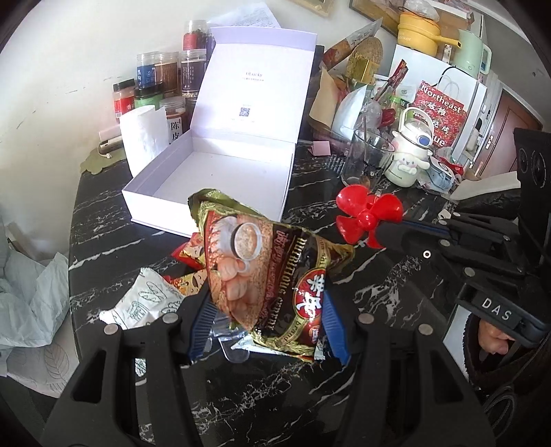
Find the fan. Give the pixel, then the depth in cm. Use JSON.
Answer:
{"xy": [367, 213], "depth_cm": 13.3}

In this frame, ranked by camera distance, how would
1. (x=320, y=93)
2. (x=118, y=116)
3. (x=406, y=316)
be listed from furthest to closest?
1. (x=320, y=93)
2. (x=118, y=116)
3. (x=406, y=316)

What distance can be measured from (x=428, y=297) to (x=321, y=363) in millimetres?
205

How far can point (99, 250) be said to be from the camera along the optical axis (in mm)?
234

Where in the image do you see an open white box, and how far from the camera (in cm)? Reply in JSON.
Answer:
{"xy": [220, 175], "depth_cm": 37.5}

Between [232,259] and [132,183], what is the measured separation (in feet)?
0.85

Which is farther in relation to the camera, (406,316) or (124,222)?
(124,222)

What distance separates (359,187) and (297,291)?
0.281 feet

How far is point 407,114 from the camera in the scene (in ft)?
1.19

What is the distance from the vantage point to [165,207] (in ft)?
0.80

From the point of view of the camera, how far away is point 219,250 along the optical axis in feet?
0.30

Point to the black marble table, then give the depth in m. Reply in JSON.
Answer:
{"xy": [375, 303], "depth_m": 0.235}

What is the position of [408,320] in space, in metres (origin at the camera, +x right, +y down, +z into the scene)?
(0.189, 0.136, 0.216)

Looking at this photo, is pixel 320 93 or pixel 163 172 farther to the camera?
pixel 320 93

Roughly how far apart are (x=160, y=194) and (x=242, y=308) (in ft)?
1.00

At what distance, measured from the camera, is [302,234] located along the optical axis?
0.10m

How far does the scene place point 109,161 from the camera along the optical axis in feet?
1.27

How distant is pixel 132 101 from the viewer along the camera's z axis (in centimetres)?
37.3

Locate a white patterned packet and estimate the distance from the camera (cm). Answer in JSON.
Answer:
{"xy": [145, 303], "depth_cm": 15.5}

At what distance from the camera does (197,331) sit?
0.231ft

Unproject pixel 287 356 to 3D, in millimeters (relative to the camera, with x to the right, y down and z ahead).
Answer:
(19, 140, 185)
